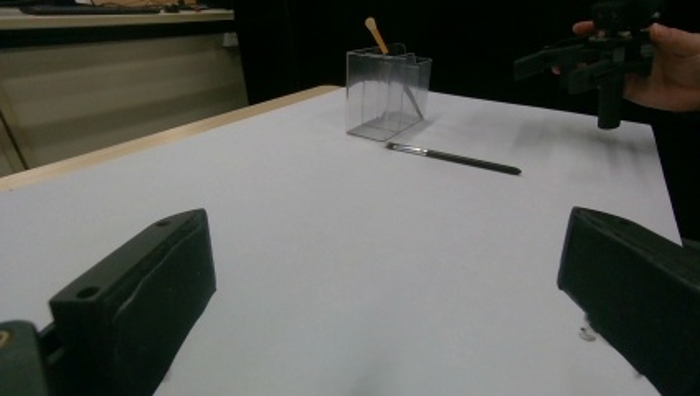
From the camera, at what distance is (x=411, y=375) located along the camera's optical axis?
179mm

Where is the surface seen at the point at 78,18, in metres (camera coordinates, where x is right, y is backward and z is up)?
(-0.840, -1.097, 0.554)

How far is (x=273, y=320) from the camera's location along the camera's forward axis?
20.5cm

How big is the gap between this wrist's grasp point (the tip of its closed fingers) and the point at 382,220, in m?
0.19

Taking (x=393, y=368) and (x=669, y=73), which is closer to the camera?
(x=393, y=368)

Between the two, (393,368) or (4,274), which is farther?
(4,274)

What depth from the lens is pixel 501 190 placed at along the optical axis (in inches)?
13.77

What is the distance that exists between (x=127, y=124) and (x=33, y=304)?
1.50 meters

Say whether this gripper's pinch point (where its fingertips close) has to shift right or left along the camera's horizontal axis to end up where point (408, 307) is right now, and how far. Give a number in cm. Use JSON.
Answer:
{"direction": "right", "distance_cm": 2.6}

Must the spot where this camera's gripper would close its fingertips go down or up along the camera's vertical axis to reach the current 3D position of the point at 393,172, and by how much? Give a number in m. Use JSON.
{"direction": "up", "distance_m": 0.035}

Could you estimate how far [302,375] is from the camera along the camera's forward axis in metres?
0.18

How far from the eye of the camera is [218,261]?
248 mm

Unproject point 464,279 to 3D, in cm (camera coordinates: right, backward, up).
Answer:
(7.7, -24.0, -5.5)

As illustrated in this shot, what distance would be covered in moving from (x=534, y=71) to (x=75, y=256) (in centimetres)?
50.9

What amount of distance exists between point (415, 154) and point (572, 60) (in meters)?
0.23

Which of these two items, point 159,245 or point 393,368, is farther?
point 393,368

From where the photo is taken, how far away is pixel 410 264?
0.25 meters

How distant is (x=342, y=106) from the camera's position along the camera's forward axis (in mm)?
579

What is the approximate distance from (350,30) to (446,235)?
1.08 metres

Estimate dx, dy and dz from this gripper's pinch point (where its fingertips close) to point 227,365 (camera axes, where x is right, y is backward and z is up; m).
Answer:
(-0.072, -0.066, -0.077)

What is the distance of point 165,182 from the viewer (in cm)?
34.4

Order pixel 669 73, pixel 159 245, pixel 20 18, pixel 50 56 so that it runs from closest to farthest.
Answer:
1. pixel 159 245
2. pixel 669 73
3. pixel 20 18
4. pixel 50 56

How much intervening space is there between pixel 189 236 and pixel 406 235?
0.725 feet

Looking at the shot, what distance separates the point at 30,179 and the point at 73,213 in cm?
15.5

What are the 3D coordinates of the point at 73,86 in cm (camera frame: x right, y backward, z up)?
(-98.6, -126.4, 39.8)

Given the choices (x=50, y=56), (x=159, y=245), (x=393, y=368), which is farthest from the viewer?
(x=50, y=56)

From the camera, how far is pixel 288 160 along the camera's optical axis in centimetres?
39.3
